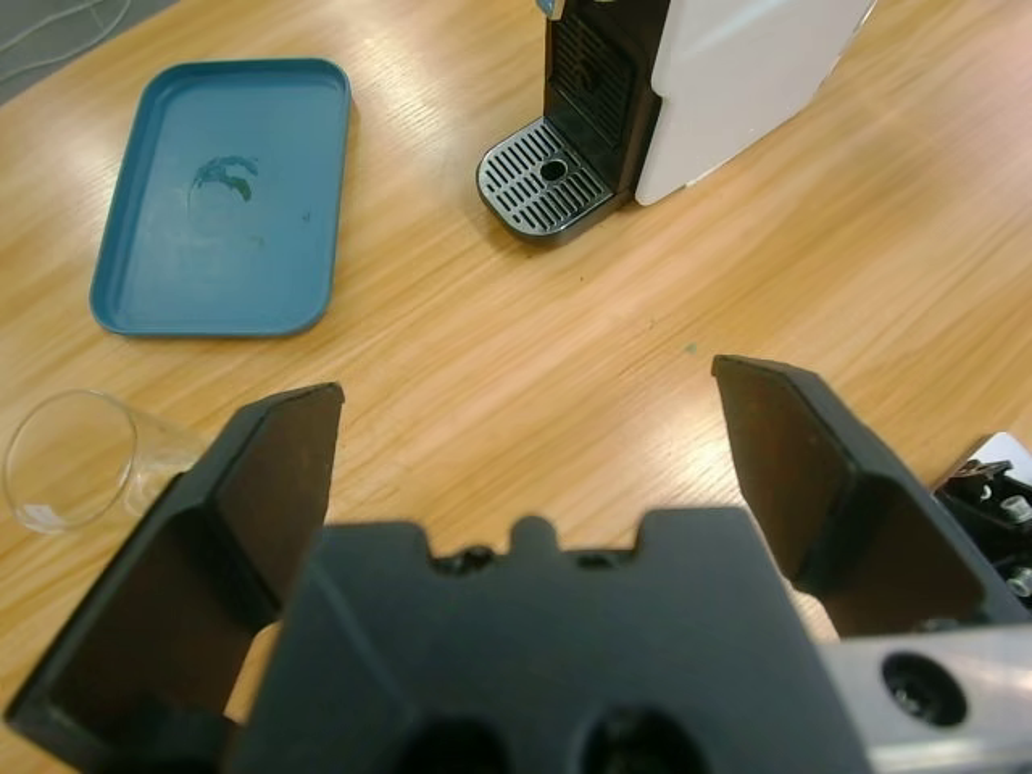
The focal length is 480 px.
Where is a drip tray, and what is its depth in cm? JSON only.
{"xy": [536, 181], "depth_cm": 33.9}
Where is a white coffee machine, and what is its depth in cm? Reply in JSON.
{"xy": [661, 87], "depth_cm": 25.1}
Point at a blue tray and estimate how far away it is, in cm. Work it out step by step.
Pixel: (220, 234)
Edges: (117, 187), (338, 208)
Size in pixels = √((338 − 117)² + (208 − 187)²) = 222 px
Physical size ≈ 17.2 cm
Depth = focal length × physical size / size in pixels = 480 × 17.2 / 222 = 37.2 cm
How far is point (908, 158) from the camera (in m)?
0.373
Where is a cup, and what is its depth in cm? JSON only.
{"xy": [87, 460], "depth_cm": 31.8}
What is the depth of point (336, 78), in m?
0.383
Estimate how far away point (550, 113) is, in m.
0.341
